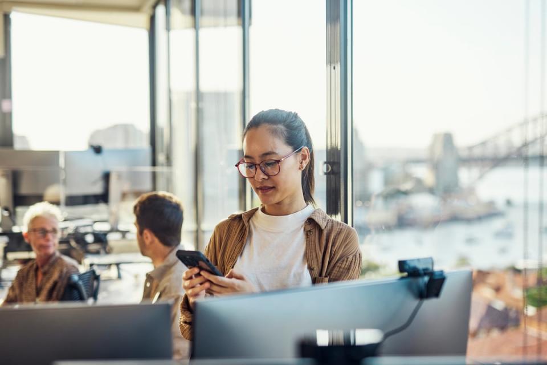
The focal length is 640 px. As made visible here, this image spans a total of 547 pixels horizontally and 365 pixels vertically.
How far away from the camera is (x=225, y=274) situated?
1.79 m

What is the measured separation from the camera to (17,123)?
6.03 metres

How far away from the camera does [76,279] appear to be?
8.63ft

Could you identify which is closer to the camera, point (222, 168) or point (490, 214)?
point (490, 214)

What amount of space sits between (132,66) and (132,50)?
0.16m

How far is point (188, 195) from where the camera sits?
485cm

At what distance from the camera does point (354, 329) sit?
101 cm

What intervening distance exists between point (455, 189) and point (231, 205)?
1688 mm

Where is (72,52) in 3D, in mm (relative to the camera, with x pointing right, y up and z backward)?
(-1941, 1253, -6180)

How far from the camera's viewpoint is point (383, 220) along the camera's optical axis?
2400 mm

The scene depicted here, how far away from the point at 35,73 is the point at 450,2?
16.3ft

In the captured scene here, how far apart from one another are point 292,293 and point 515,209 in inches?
33.0

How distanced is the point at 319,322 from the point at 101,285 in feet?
12.9

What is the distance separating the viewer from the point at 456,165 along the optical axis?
7.72 feet

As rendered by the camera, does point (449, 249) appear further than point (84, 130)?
No

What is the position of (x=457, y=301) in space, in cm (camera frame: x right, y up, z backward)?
(33, -22, -116)

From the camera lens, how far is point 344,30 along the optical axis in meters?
2.21

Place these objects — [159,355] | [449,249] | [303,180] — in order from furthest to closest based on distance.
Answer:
[449,249]
[303,180]
[159,355]

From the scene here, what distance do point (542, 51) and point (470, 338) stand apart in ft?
2.14

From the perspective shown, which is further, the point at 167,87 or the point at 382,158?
the point at 167,87

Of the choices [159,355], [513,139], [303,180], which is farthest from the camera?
[303,180]

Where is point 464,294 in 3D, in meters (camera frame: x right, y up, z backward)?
(0.35, -0.20, -1.17)

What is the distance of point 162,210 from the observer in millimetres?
2566
